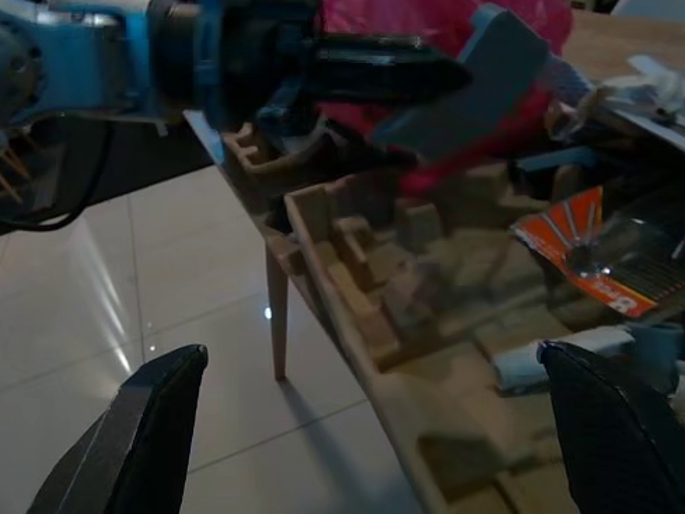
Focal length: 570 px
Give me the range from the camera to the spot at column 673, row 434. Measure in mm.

roughly 76mm

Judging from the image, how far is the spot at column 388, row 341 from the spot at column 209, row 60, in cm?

roughly 15.5cm

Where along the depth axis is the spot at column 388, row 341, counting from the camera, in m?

roughly 0.282m

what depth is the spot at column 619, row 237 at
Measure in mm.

roughly 274mm

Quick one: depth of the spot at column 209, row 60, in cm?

roughly 25.0cm

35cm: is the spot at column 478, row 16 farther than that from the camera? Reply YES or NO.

NO

